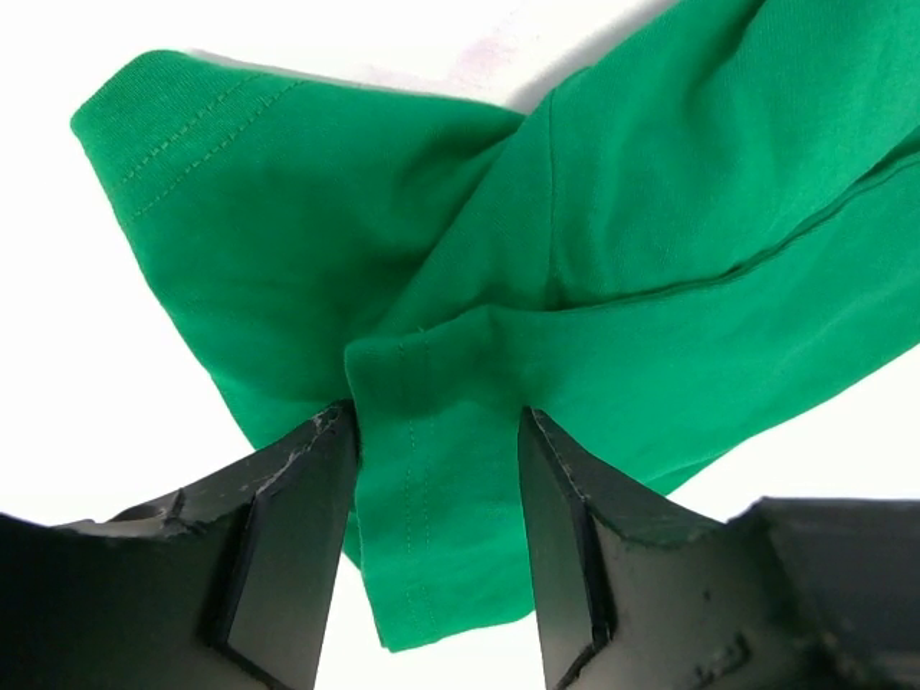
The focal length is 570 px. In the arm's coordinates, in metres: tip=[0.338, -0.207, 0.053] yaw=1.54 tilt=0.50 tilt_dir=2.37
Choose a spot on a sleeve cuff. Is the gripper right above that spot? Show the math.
Sleeve cuff: at (180, 151)
Where the gripper would land: (436, 412)
Error right in the picture ≈ -0.049 m
Error up in the picture ≈ 0.066 m
Picture right, in the arm's axes = (cos(yaw), sin(yaw)) = (cos(1.54), sin(1.54)) = (0.031, 1.000)
Picture up, in the arm's axes = (-sin(yaw), cos(yaw)) = (-1.000, 0.031)
Move = error right × picture right + error up × picture up = -0.049 × (0.031, 1.000) + 0.066 × (-1.000, 0.031) = (-0.068, -0.047) m
New position = tip + move = (0.338, -0.207) + (-0.068, -0.047) = (0.270, -0.254) m
Length of the move = √((-0.068)² + (-0.047)²) = 0.083 m
Lined up (within 0.02 m)? 0.083 ≥ 0.02, so no
